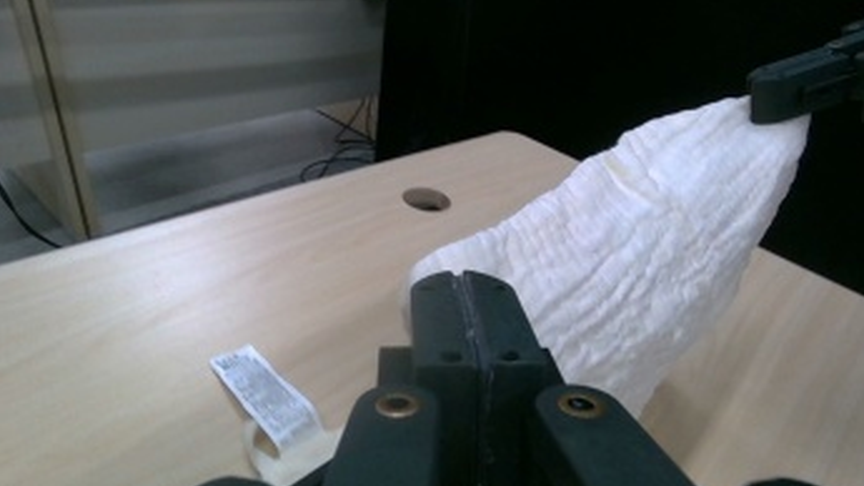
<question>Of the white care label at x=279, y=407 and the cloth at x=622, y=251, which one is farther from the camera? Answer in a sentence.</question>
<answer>Of the cloth at x=622, y=251 and the white care label at x=279, y=407, the more remote from the camera is the white care label.</answer>
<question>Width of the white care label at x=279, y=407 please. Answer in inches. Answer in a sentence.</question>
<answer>For the white care label at x=279, y=407, the width is 1.1 inches.</answer>
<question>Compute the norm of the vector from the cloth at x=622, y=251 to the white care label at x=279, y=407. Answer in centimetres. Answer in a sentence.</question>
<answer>The cloth at x=622, y=251 and the white care label at x=279, y=407 sit about 21.4 centimetres from each other.</answer>
